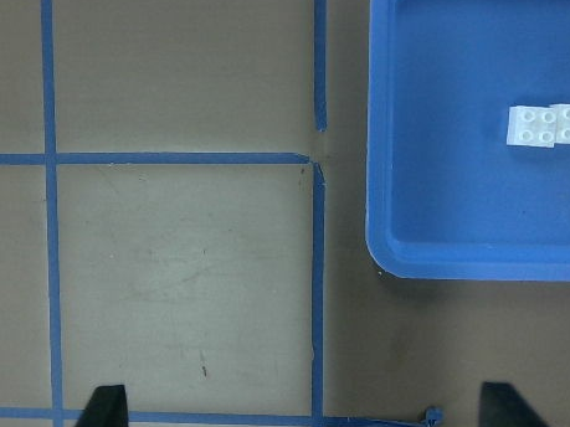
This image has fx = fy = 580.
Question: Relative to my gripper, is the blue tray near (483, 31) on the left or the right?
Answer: right

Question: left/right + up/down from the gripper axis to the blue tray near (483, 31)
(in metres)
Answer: right 0.173 and up 0.148

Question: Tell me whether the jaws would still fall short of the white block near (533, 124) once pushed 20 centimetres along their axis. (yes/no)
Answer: Yes.

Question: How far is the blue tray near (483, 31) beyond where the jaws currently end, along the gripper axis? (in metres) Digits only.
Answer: 0.348

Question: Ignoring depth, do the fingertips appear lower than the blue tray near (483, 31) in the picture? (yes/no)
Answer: Yes.

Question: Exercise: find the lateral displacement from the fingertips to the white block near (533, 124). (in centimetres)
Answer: right 20.7

